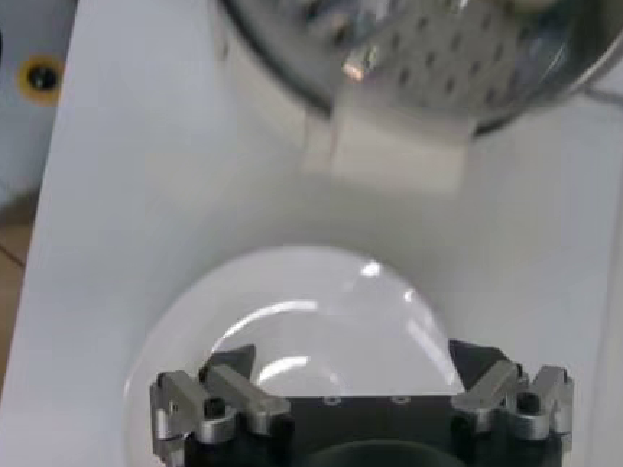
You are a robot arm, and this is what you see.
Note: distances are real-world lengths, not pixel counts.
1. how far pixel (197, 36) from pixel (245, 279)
Around 8.9 inches
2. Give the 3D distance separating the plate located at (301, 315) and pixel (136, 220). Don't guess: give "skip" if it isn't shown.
Around 6.7 inches
